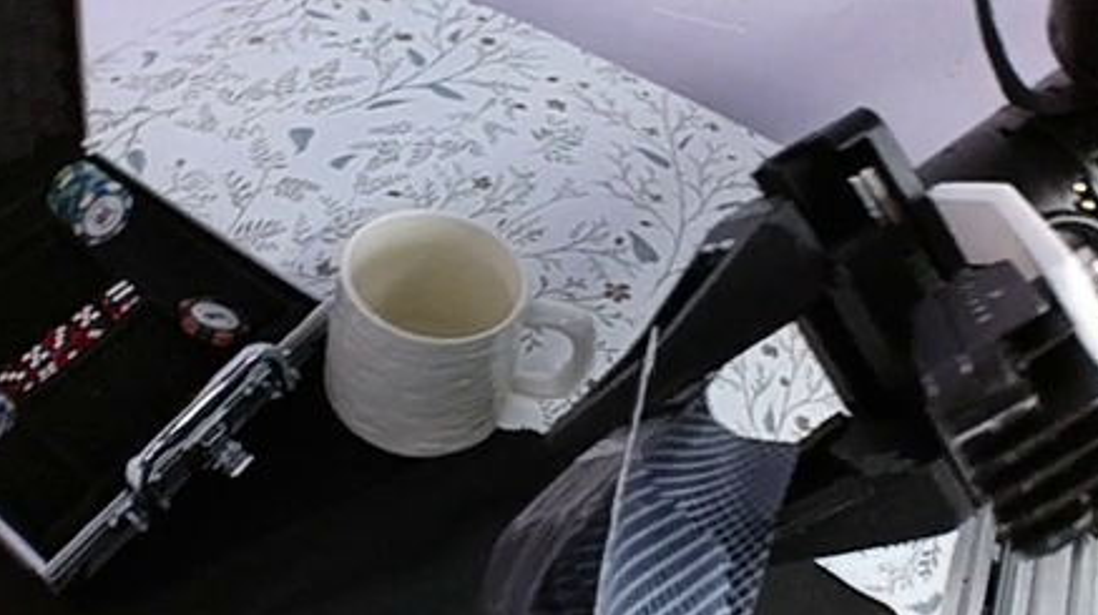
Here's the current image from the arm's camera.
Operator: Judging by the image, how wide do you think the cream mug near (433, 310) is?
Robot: 10.4 cm
